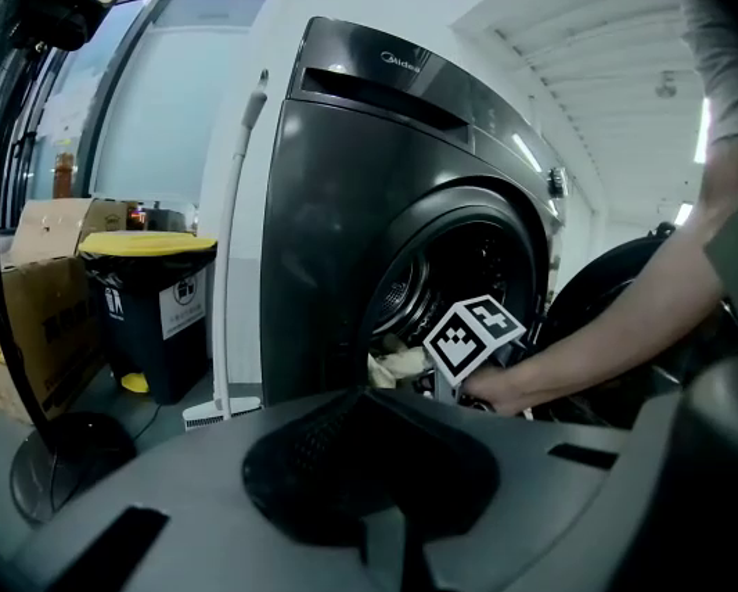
### Which is further into the scene, the point at (265, 142) or the point at (309, 266)? Answer in a sentence.
That would be the point at (265, 142).

### closer one? the point at (310, 205) / the point at (249, 373)
Answer in a sentence.
The point at (310, 205) is closest.

### Say how much deeper the point at (382, 327) sits than the point at (402, 103). Give it in m. Tell me briefly.
0.612 m more distance.

### How far back from the lens is the point at (463, 143) (m)? Tell me briefly.
Roughly 0.190 m from the viewpoint.

